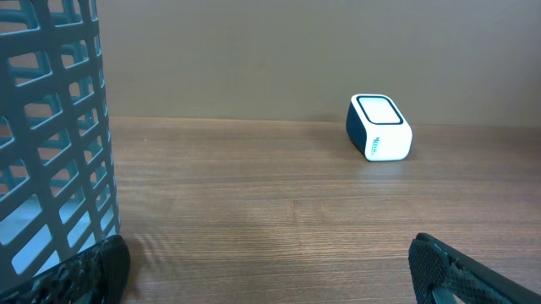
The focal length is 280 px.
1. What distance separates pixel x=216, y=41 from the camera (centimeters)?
around 53.0 cm
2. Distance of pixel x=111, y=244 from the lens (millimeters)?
around 84 mm
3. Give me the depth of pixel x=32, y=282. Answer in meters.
around 0.062 m
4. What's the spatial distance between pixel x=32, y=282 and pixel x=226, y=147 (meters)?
around 0.441 m
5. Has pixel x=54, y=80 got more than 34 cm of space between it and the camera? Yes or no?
no
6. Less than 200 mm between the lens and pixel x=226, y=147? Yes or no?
no
